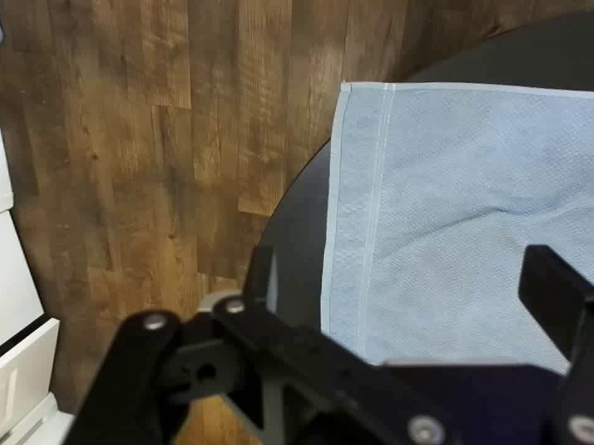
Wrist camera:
The depth of the spot at (377,308) is 63.7 centimetres.
Seen from the camera, the spot at (4,173) lies at a depth of 208.9 centimetres.
In the comparison between the spot at (136,64) and the spot at (500,193), the closer to the camera is the spot at (500,193).
Of the spot at (428,355) and the spot at (569,27), the one nearer the lens is the spot at (569,27).
The camera is separated from the spot at (371,93) by 53.0 centimetres.
